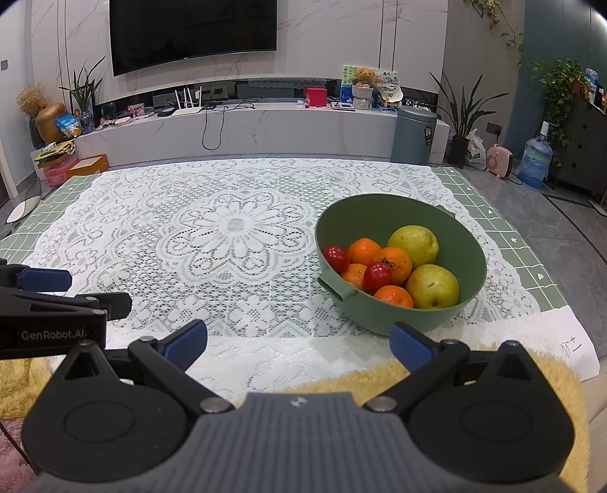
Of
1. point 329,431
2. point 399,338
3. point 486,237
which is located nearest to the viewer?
point 329,431

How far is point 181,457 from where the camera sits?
3.7 cm

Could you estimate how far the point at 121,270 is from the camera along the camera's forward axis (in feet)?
1.152

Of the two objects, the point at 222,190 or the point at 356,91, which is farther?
the point at 356,91

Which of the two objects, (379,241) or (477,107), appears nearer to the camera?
(379,241)

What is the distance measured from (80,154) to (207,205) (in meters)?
2.100

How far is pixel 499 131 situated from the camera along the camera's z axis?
1837 mm

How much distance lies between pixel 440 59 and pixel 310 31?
96.1cm

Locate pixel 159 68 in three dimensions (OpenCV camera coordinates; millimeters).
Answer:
(-1006, -1356, 1543)

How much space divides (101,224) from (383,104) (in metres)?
1.862

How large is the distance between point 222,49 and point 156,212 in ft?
5.317

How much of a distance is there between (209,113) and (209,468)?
191.0 cm

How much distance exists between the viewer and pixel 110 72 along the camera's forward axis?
58.58 inches

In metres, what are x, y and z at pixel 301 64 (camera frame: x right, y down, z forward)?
(0.018, -1.300, 1.620)

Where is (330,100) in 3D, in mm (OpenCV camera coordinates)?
(218, -1087, 1777)

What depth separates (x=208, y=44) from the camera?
4.661ft

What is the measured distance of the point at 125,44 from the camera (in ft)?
4.286

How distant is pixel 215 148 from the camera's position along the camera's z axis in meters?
1.749

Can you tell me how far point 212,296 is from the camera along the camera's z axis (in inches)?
13.06

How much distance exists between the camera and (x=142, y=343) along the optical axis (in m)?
0.082

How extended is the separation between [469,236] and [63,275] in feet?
1.400

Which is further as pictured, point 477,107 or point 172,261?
point 477,107

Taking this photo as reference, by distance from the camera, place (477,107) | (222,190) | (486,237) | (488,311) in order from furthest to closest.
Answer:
(477,107) → (222,190) → (486,237) → (488,311)
